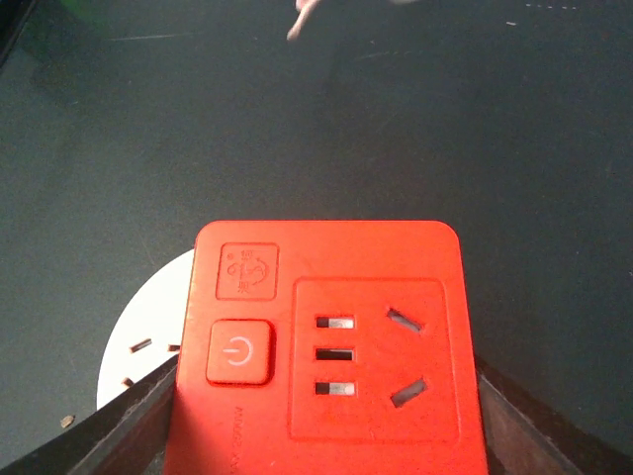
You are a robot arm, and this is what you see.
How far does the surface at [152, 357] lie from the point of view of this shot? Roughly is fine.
0.14 m

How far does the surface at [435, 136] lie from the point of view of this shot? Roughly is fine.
0.20 m

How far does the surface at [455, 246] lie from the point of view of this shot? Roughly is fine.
0.08 m

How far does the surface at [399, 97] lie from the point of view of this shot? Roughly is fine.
0.21 m

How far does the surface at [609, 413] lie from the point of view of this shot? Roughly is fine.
0.15 m

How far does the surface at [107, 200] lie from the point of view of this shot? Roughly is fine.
0.20 m

